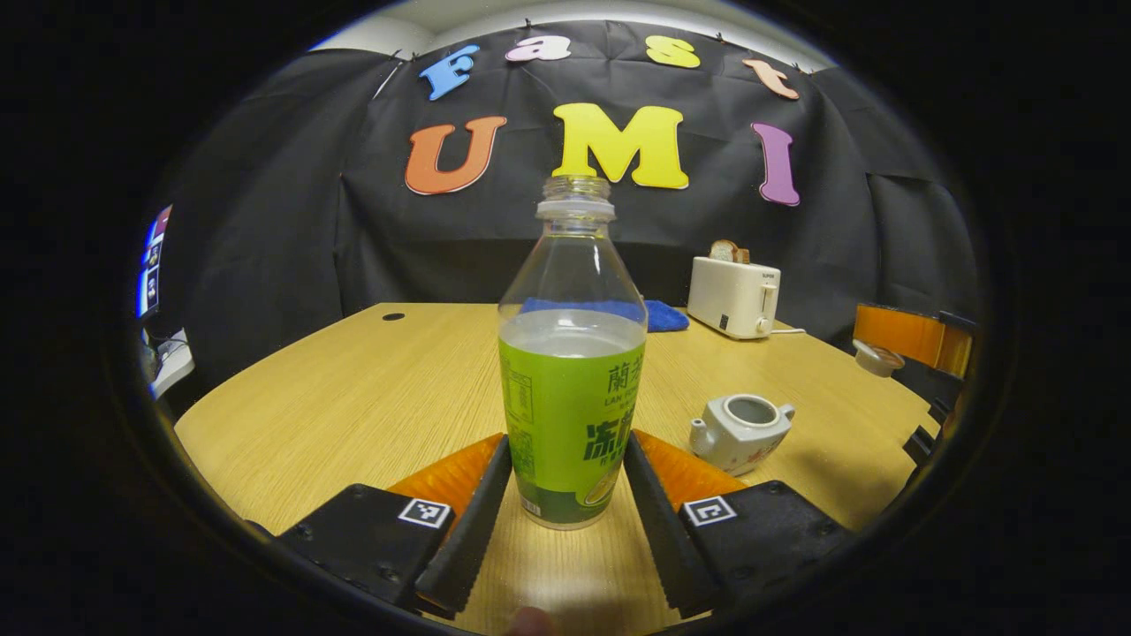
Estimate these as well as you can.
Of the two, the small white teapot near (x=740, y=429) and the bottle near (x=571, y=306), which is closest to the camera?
The bottle is closer.
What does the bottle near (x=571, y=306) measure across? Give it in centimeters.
5.2 cm, roughly.
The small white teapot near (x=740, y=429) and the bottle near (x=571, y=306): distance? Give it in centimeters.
They're about 14.3 cm apart.
